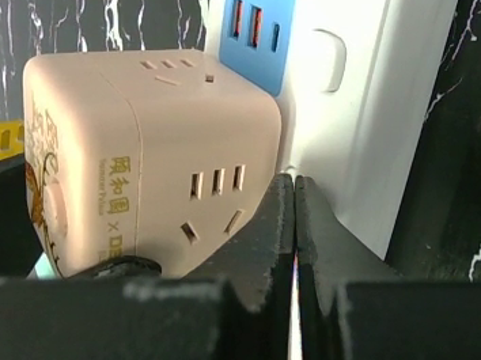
<question>To centre the plug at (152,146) in the photo, should the camera be panned left or right?</question>
<answer>left</answer>
<question>If a hand at the photo's centre reaches for the plug, does it go left or right?</question>
<answer>left</answer>
